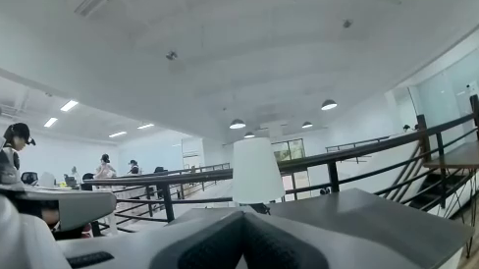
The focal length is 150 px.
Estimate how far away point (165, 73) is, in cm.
298.5
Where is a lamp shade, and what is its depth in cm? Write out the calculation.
Pixel: (257, 173)
Edges: (258, 137), (258, 202)
Apparent size = 202 - 137 = 65 px
Actual size ≈ 17.3 cm
Distance from the camera = focal length × actual size / apparent size = 150 × 17.3 / 65 = 39.9 cm
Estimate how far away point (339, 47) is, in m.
3.091
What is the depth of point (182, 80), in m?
3.575
